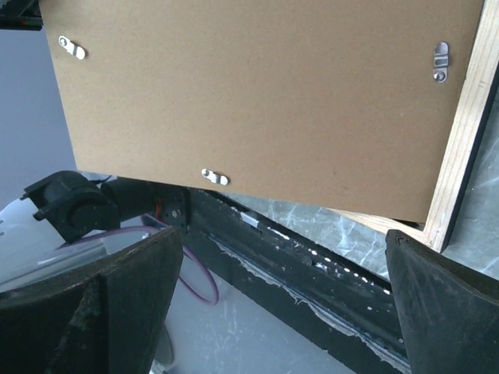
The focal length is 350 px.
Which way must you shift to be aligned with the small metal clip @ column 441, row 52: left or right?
From the hand's current position, the small metal clip @ column 441, row 52 is to the right.
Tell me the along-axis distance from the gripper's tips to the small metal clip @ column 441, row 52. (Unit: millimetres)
Measured along the approach axis, the fingertips are short of the small metal clip @ column 441, row 52 by 118 millimetres.
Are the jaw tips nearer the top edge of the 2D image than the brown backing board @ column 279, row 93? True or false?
False.
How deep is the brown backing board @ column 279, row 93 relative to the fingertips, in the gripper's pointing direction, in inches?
The forward distance from the fingertips along the gripper's pointing direction to the brown backing board @ column 279, row 93 is 5.0 inches.
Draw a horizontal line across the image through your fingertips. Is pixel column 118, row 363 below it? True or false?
True.
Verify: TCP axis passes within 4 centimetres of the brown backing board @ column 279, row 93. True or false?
true
